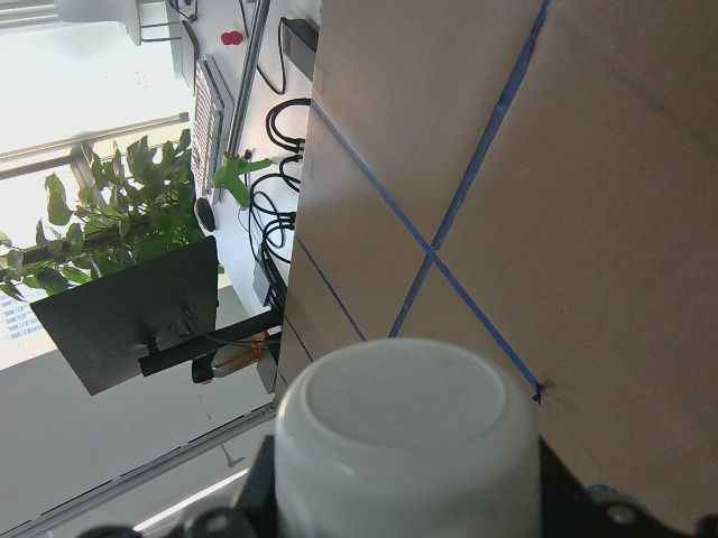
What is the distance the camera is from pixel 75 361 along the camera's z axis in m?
1.033

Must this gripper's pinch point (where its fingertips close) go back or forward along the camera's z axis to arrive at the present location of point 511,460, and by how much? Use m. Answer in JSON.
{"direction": "back", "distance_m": 0.057}

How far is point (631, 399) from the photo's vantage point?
1.170ft

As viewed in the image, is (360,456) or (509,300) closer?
(360,456)

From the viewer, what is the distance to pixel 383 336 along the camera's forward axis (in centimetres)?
65.3

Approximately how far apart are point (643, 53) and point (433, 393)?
24.7cm

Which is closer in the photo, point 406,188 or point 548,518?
point 548,518

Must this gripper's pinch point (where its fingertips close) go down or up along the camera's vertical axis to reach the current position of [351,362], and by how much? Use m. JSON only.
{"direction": "up", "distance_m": 0.035}

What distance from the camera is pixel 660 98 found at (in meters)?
0.272

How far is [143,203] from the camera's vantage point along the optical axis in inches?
111.07

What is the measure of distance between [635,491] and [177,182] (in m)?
2.830

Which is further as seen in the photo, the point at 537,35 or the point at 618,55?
the point at 537,35

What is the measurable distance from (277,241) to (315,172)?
1.397 feet

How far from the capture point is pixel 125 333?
1036 millimetres

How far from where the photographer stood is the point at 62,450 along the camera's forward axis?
219.2 cm

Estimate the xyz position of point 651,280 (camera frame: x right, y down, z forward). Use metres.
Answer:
(0.174, 0.007, 0.312)

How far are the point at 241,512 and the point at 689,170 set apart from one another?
0.900ft

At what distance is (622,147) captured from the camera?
29.9 centimetres

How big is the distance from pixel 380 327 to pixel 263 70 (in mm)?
480

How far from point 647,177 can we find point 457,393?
0.239 meters

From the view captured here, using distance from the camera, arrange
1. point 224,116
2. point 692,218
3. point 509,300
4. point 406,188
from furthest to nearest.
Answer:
point 224,116
point 406,188
point 509,300
point 692,218

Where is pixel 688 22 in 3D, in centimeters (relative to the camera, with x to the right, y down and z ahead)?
(15.7, -11.8, 24.8)

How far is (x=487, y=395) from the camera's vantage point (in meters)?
0.115

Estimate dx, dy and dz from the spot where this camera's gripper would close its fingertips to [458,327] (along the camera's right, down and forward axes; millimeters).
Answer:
(82, -1, 344)

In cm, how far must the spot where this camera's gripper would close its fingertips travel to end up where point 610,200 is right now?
23.2

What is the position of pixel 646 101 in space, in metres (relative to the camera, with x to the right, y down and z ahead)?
(0.152, -0.090, 0.278)

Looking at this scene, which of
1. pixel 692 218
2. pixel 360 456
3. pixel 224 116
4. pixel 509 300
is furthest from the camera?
pixel 224 116
